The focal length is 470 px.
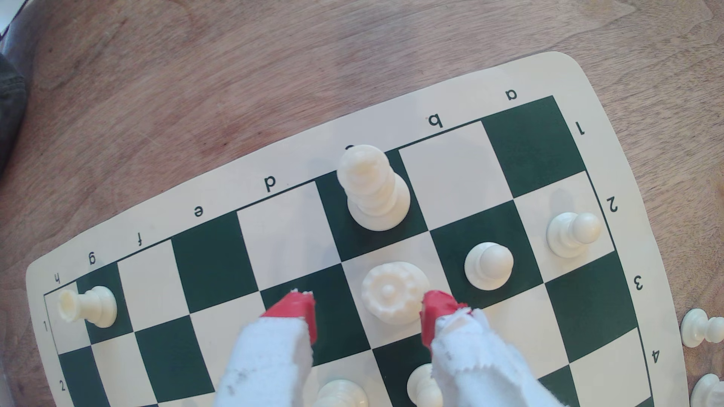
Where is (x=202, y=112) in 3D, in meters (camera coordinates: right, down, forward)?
(-0.087, -0.049, 0.209)

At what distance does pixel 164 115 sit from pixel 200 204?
0.056m

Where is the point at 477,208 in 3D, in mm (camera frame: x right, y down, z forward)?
(39, -2, 187)

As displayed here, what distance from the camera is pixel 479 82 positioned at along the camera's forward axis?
19.6 centimetres

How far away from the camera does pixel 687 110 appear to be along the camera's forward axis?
0.606 feet

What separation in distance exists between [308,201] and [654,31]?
20.7cm

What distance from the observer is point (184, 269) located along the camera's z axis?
0.195 metres

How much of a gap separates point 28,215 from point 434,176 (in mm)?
253

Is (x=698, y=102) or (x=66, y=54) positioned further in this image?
(x=66, y=54)

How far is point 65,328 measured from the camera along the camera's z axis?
19.6 centimetres

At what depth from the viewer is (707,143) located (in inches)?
7.10

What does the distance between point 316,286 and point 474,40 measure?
13.3 cm

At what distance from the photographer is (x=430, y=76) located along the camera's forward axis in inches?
7.87

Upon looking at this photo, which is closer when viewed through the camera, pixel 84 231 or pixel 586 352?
pixel 586 352

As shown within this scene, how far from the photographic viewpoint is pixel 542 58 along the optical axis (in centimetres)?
19.6

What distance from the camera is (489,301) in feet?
0.589

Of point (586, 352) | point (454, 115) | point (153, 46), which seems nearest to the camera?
point (586, 352)

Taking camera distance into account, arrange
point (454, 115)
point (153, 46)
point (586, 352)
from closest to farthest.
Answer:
point (586, 352) < point (454, 115) < point (153, 46)

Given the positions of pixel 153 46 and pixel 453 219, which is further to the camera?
pixel 153 46

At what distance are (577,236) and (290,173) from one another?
4.73 inches

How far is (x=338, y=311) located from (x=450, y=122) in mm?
92

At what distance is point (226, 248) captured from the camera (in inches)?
7.65

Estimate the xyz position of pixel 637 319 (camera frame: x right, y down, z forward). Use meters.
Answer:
(0.113, 0.047, 0.171)
